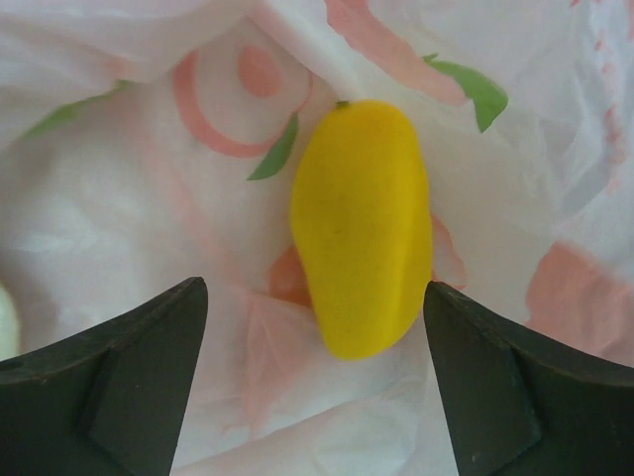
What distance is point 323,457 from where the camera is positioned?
0.27 m

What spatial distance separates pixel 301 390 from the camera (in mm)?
248

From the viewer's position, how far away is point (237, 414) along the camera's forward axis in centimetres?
23.9

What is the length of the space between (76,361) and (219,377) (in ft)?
0.52

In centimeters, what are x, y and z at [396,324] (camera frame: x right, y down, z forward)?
(3.9, 4.2, 20.9)

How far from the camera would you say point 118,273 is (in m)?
0.19

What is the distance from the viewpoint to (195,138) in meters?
0.18

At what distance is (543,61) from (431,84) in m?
0.06

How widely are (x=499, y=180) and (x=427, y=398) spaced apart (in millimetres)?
145

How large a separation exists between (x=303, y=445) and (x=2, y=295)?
0.18m

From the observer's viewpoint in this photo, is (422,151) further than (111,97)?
Yes

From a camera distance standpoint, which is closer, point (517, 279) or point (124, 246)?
point (124, 246)

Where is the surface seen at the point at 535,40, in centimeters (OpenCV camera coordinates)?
(11.0, -10.0, 21.3)

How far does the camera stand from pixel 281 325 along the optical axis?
0.754 feet

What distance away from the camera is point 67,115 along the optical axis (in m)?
0.17

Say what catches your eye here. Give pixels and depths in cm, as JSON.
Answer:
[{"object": "yellow lemon-like fruit", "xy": [363, 228], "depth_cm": 18.9}]

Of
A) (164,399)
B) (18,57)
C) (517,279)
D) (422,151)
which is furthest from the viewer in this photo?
(517,279)

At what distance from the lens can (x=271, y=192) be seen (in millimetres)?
204
